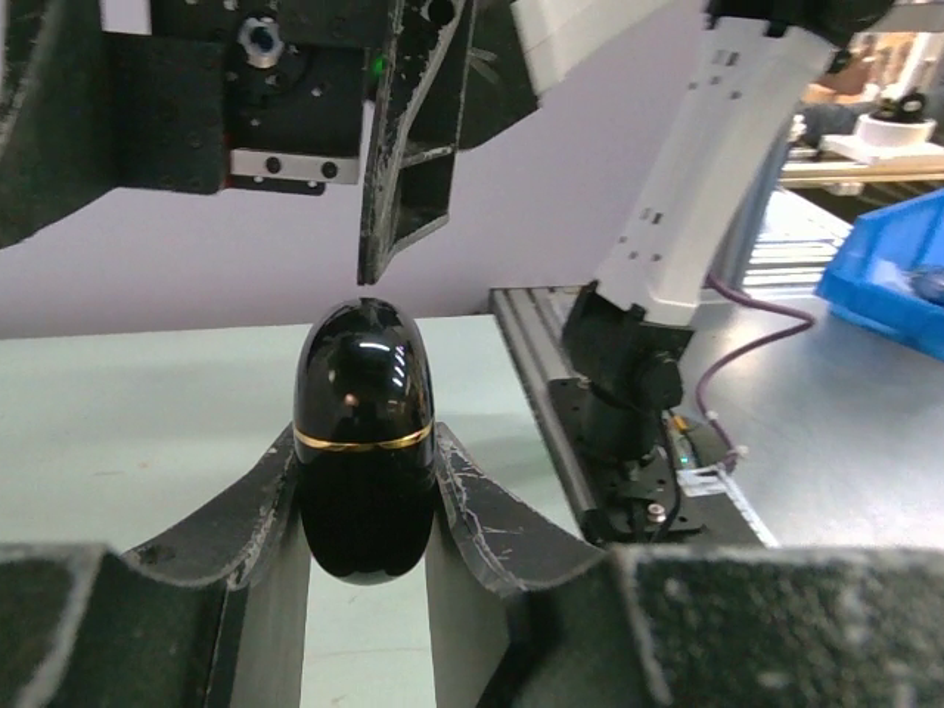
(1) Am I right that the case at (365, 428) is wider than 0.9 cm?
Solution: Yep.
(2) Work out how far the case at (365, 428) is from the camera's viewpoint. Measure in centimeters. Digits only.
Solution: 9.7
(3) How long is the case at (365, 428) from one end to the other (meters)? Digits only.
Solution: 0.048
